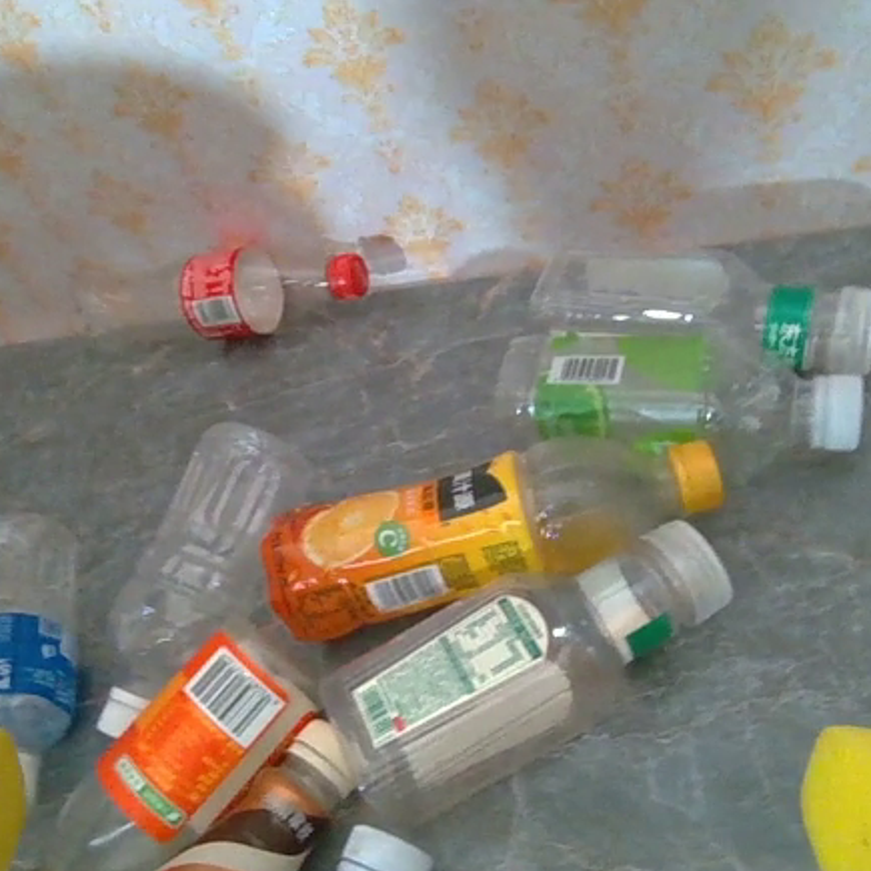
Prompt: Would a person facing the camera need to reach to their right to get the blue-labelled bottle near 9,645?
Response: Yes

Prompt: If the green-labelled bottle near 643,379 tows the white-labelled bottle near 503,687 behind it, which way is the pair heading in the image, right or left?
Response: Right

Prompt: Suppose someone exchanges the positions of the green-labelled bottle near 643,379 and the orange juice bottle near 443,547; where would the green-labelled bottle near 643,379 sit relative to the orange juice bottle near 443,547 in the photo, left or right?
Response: Left

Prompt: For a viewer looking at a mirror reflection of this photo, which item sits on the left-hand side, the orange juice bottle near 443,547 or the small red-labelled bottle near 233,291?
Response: The orange juice bottle

